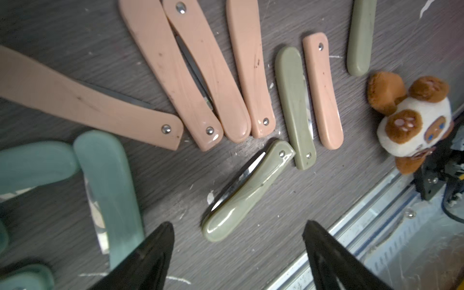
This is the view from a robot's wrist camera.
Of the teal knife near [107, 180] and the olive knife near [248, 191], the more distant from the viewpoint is the olive knife.
